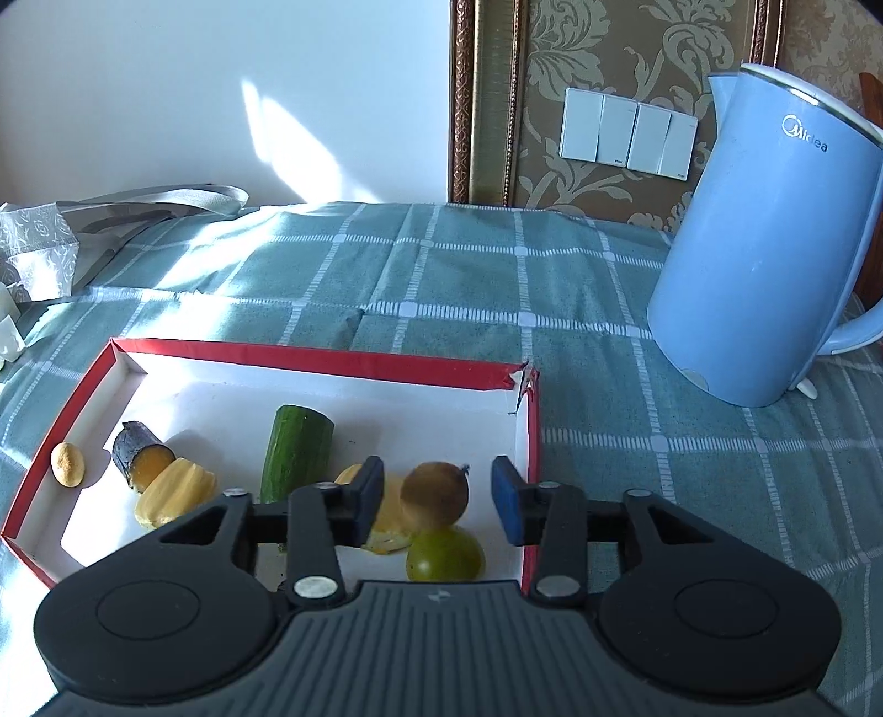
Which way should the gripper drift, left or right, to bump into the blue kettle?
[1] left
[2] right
2

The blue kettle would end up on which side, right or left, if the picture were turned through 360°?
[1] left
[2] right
2

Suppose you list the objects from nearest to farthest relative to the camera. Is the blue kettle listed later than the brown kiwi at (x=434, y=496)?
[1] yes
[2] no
1

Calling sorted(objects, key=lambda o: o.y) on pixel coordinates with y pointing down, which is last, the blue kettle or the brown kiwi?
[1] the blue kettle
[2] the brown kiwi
2

